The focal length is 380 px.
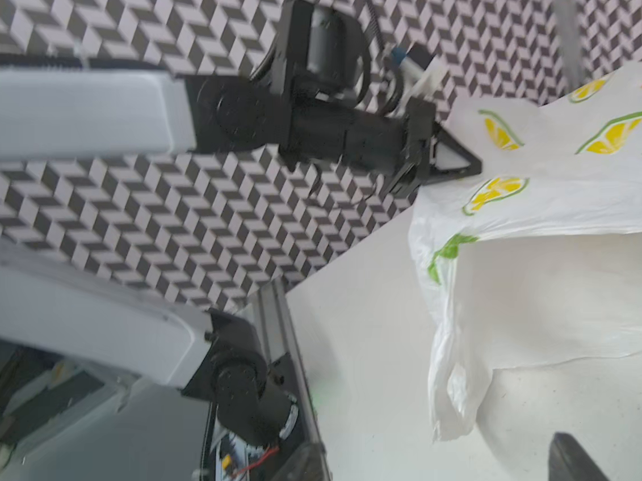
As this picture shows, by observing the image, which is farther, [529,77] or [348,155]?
[529,77]

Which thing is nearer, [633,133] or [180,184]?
[633,133]

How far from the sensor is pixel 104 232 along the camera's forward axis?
0.613 meters

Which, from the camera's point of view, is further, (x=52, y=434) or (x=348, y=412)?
(x=52, y=434)

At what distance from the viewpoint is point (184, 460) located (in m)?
0.494

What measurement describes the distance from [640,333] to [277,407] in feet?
1.196

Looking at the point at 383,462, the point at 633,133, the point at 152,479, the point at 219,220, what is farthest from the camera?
the point at 219,220

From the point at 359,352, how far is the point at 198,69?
1.415 ft

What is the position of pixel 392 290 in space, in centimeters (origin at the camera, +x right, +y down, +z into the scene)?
(10.2, 6.4, 51.4)

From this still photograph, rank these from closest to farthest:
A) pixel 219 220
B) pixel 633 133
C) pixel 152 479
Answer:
pixel 633 133
pixel 152 479
pixel 219 220

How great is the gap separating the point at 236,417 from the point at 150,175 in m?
0.350

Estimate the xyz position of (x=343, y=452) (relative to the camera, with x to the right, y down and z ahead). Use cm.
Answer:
(2.6, 19.8, 38.5)

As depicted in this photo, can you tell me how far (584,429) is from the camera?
0.275 m

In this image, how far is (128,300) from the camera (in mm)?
367

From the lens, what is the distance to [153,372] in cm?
37.9

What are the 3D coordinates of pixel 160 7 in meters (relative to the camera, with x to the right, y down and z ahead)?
(-0.201, -0.287, 0.545)

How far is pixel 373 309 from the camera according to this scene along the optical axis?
50.5cm

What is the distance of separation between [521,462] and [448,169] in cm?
24.7

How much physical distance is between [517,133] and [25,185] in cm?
61.2

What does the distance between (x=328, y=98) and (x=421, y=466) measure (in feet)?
1.063

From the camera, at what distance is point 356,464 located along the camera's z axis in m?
0.370

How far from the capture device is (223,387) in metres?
0.388

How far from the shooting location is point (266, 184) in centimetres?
63.5
